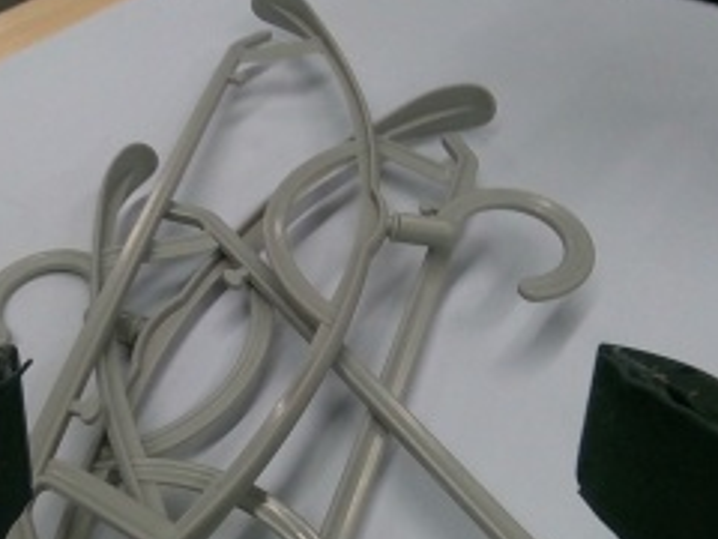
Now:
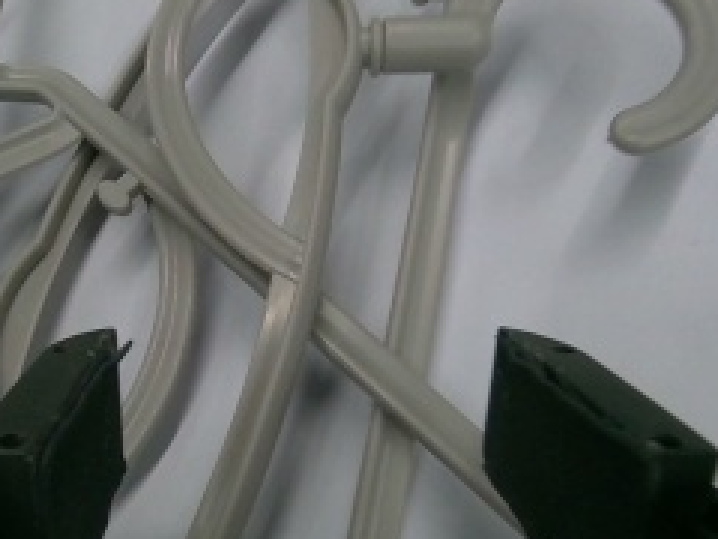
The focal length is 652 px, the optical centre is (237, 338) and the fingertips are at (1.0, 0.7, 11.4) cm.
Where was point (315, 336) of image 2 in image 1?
[338, 366]
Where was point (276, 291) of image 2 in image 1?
[319, 332]
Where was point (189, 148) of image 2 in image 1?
[284, 257]
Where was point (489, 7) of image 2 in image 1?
[459, 219]
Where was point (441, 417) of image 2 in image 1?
[406, 419]
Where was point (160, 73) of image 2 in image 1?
[273, 219]
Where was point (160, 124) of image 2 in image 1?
[269, 242]
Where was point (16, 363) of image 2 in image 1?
[153, 359]
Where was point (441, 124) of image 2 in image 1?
[427, 276]
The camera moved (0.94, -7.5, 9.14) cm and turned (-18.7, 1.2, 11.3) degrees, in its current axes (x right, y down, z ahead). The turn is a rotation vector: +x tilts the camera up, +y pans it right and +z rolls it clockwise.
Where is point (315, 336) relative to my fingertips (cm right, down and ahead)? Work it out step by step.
In image 1: (338, 366)
Lens distortion: small
Without the rotation = (338, 366) rotated by (18.7, -1.2, -11.3) degrees = (310, 129)
Parallax in y = 129 - 336 = -207 px
Pixels from centre = 129 - 338 = -209 px
Depth = (focal length * move down - pixels from centre * move ahead) / parallax = (652 * (-7.5) - (-209) * 9.14) / (-207) = (-4890 - (-1910.26)) / (-207) = -2979.74 / (-207) = 14.4 cm
Right of the camera = (x - centre x) * depth / focal length = (315 - 237) * 14.4 / 652 = 1.7 cm
Down from the camera = (y - centre y) * depth / focal length = (336 - 338) * 14.4 / 652 = 0.0 cm
From the fingertips = (right, down, depth) - fingertips = (1.7, 0.0, 14.4) - (1.0, 0.7, 11.4) = (0.7, -0.7, 3.0) cm
Would the fingertips close on that exact spot? no
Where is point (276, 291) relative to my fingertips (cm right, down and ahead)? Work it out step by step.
In image 1: (319, 332)
Lens distortion: small
Without the rotation = (319, 332) rotated by (18.7, -1.2, -11.3) degrees = (285, 96)
Parallax in y = 96 - 291 = -195 px
Pixels from centre = 96 - 338 = -242 px
Depth = (focal length * move down - pixels from centre * move ahead) / parallax = (652 * (-7.5) - (-242) * 9.14) / (-195) = (-4890 - (-2211.88)) / (-195) = -2678.12 / (-195) = 13.7 cm
Right of the camera = (x - centre x) * depth / focal length = (276 - 237) * 13.7 / 652 = 0.8 cm
Down from the camera = (y - centre y) * depth / focal length = (291 - 338) * 13.7 / 652 = -1.0 cm
From the fingertips = (right, down, depth) - fingertips = (0.8, -1.0, 13.7) - (1.0, 0.7, 11.4) = (-0.2, -1.7, 2.3) cm
Would the fingertips close on that exact spot? no
